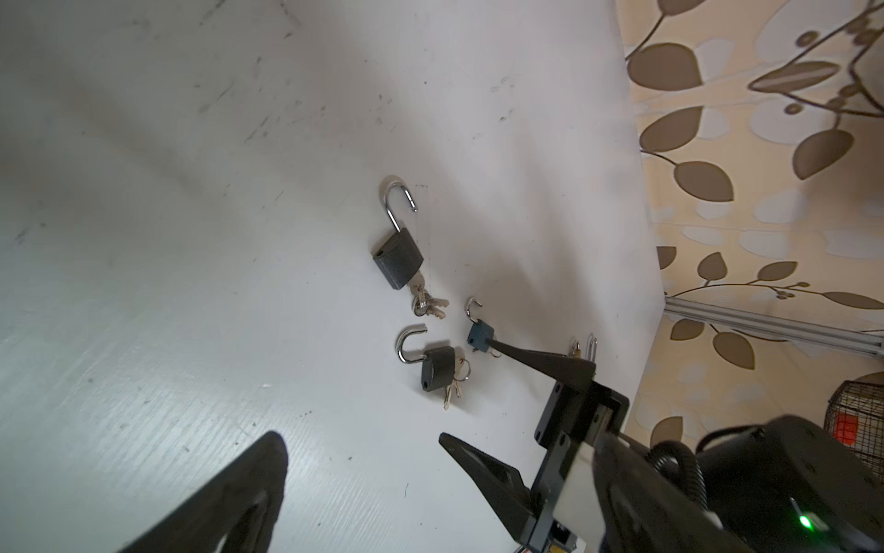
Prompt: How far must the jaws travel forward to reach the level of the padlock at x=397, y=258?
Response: about 0.135 meters

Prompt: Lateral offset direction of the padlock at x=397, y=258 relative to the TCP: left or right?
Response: left

